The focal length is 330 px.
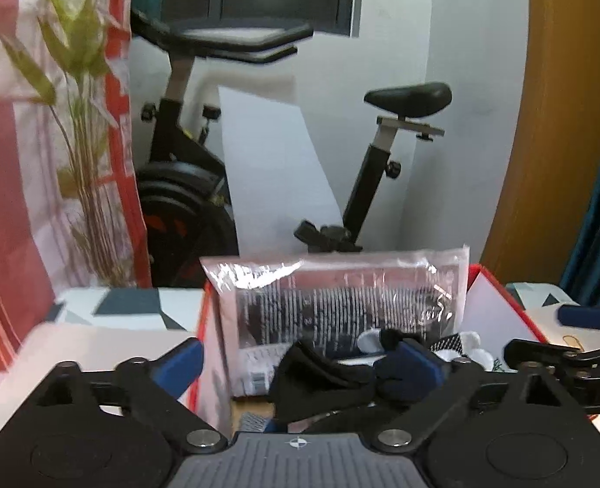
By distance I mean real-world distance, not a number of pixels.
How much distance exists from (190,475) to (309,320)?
24.0cm

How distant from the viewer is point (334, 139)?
3.582 feet

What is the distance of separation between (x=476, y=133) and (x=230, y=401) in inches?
34.12

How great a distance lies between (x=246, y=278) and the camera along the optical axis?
27.4 cm

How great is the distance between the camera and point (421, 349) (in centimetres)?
12.1

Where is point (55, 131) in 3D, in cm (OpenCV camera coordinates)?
(-38.0, -18.4, 37.9)

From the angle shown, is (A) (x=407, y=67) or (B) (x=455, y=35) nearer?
(B) (x=455, y=35)

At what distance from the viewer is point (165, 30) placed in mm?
571

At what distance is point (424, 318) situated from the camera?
0.988ft

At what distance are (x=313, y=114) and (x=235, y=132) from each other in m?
0.364

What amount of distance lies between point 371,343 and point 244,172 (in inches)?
24.52

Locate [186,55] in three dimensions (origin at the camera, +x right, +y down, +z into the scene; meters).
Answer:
(-0.284, -0.482, 0.689)

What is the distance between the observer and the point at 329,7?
100.3cm

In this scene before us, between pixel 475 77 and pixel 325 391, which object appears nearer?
pixel 325 391

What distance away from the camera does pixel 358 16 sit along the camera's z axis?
0.921 m

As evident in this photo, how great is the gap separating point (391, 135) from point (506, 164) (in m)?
0.328

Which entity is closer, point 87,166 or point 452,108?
point 87,166

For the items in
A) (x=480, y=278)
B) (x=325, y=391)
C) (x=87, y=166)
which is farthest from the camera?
(x=87, y=166)

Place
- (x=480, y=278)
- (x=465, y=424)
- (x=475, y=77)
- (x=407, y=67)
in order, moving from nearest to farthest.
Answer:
(x=465, y=424), (x=480, y=278), (x=475, y=77), (x=407, y=67)

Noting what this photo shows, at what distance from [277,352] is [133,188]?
2.010 ft

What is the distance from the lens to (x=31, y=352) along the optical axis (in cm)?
30.4

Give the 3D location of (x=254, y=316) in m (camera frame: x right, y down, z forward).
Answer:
(-0.039, 0.063, 0.275)

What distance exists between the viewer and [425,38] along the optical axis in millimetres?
948
